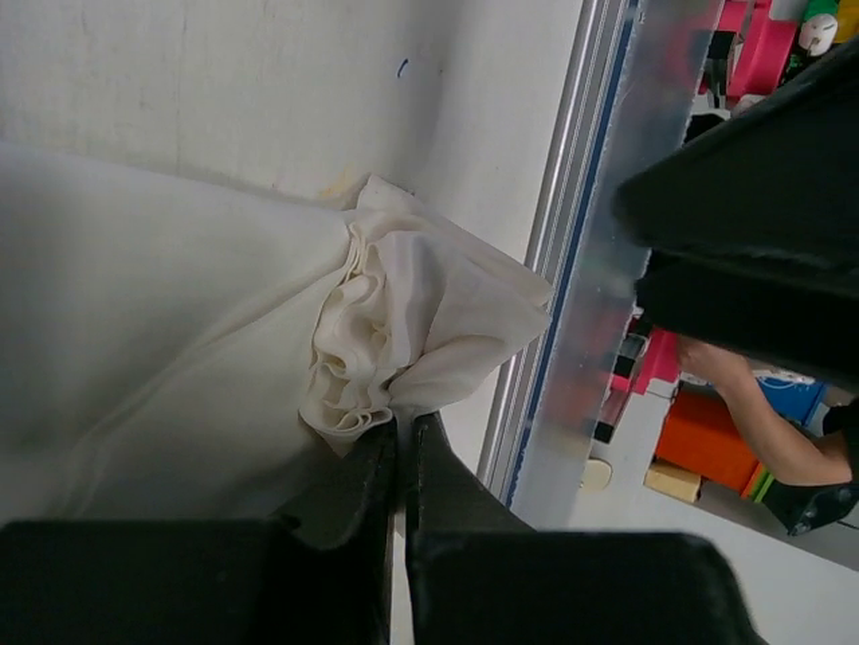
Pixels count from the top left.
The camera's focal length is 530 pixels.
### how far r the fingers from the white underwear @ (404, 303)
4.1 cm

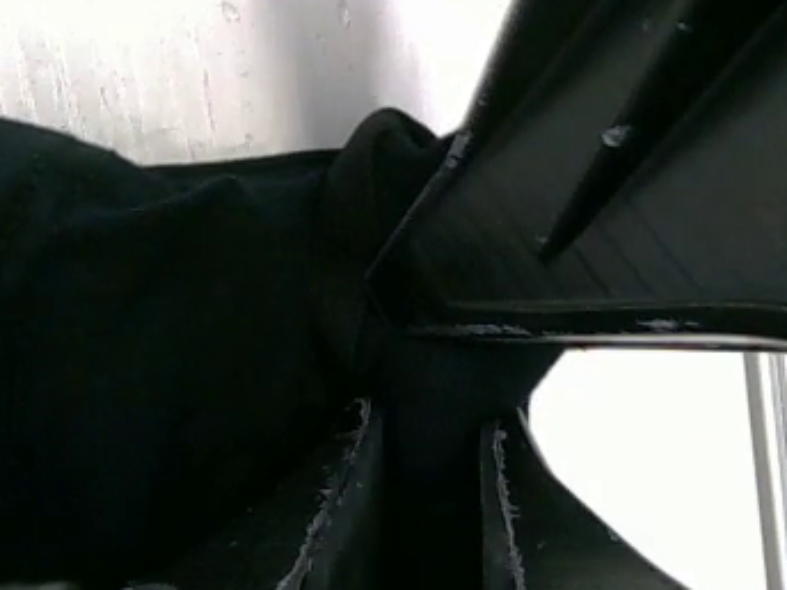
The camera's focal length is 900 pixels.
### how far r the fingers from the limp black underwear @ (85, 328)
5.9 cm

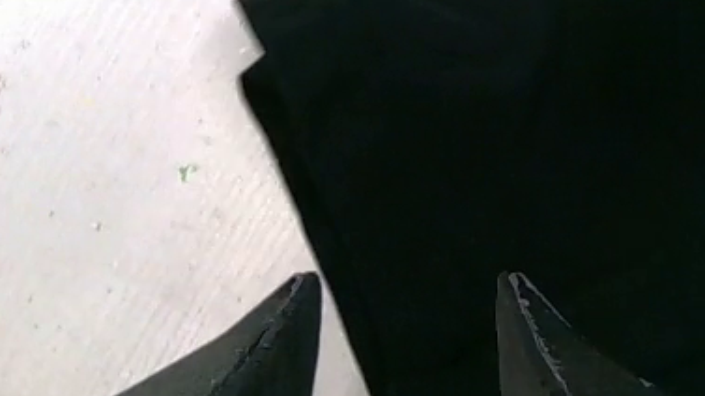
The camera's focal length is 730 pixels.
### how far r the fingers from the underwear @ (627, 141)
13.1 cm

